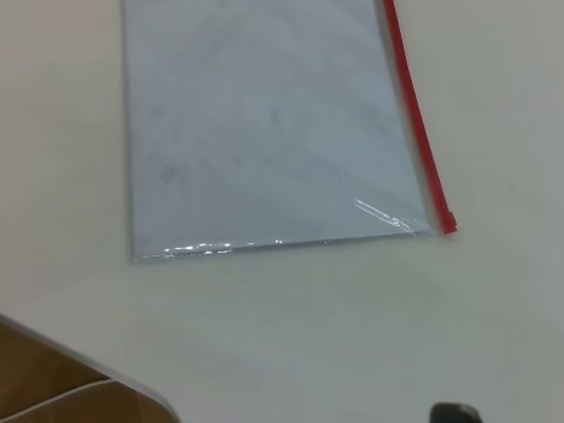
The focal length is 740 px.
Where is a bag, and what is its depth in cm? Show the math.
Pixel: (254, 114)
Opposite edges: (125, 108), (413, 95)
Size in the image = sqrt((413 - 125)^2 + (108 - 95)^2) = 288 px
True size: about 23.3 cm
Distance from the camera = focal length * true size / size in the image = 740 * 23.3 / 288 = 59.9 cm
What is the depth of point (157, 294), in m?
0.51
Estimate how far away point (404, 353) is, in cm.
50.3
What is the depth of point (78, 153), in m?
0.56
